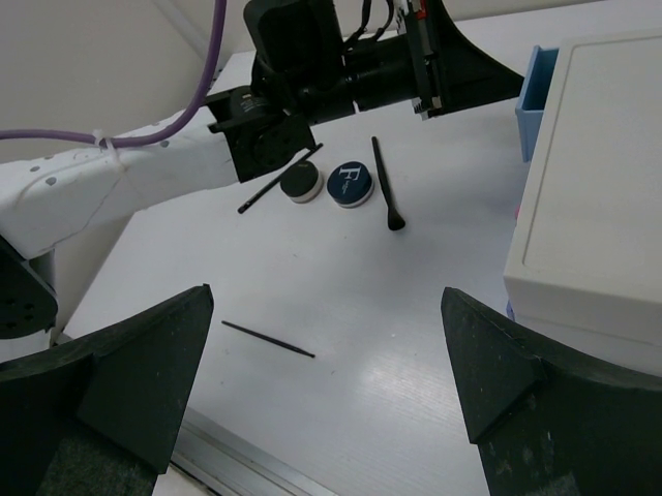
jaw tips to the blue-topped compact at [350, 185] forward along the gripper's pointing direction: 34.0 cm
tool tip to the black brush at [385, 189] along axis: 33.2 cm
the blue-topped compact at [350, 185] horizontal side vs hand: right
